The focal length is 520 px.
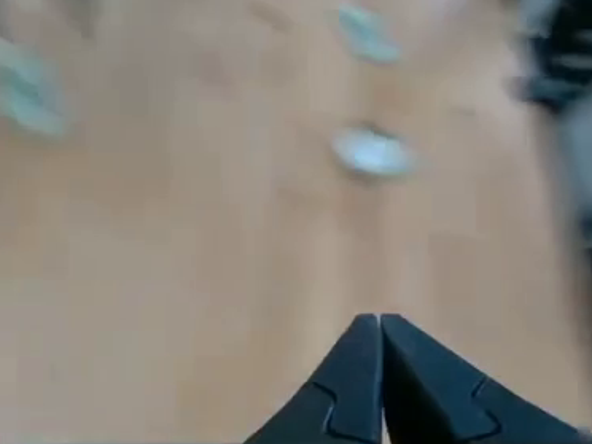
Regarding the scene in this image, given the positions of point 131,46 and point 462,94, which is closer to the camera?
point 131,46

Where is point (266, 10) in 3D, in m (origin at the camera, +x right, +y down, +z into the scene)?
(-0.022, -0.163, 0.404)

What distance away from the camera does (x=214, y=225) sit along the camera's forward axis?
293 millimetres

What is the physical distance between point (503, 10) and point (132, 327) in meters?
0.485

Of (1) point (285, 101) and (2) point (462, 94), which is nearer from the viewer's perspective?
(1) point (285, 101)

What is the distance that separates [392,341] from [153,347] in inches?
7.31

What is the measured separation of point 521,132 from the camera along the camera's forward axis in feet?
1.417

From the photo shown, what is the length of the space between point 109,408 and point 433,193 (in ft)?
0.807

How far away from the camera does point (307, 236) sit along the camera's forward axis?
0.309 metres

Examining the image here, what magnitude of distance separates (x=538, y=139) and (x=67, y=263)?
0.379 metres

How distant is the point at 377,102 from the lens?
15.39 inches

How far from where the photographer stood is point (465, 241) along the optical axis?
34.7cm

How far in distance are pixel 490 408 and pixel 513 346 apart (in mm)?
280

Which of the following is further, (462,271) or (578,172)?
(578,172)

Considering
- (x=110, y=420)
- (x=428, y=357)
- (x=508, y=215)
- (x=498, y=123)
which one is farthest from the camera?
(x=498, y=123)

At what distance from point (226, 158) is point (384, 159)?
11.1 cm

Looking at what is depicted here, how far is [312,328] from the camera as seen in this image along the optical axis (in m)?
0.279

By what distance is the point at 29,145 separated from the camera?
11.17 inches

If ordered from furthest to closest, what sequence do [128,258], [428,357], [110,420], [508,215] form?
1. [508,215]
2. [128,258]
3. [110,420]
4. [428,357]

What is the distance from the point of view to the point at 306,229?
311 mm

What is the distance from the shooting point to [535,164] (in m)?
0.417

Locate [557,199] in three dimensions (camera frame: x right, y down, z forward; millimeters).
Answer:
(211, -18, 403)

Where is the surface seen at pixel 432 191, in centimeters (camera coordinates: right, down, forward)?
(9.7, -2.1, 36.2)
